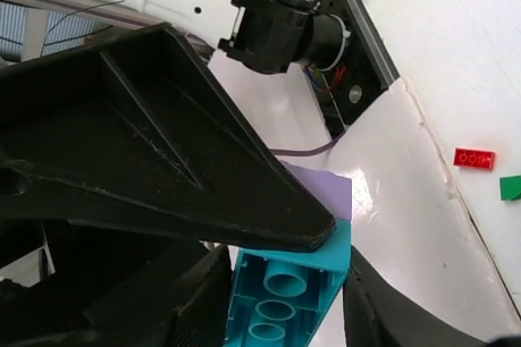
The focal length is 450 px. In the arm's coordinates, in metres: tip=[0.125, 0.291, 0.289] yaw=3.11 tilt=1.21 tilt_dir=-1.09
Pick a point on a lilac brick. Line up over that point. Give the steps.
Lilac brick: pixel (325, 189)
Where the gripper would land: (288, 253)
Offset right in the image ≈ 0.011 m
Offset up in the image ≈ 0.020 m
Image right, in the arm's axes = (cos(yaw), sin(yaw)) = (cos(3.11), sin(3.11)) = (-1.000, 0.032)
Image up, in the arm's axes = (-sin(yaw), cos(yaw)) = (-0.032, -1.000)
Move = offset right × image right + offset up × image up = 0.011 × (-1.000, 0.032) + 0.020 × (-0.032, -1.000) = (-0.012, -0.020) m
Target = tip + move = (0.125, 0.291) + (-0.012, -0.020) = (0.113, 0.271) m
Distance to move = √((-0.012)² + (-0.020)²) = 0.023 m
Lined up already (within 0.02 m)? 0.023 ≥ 0.02, so no
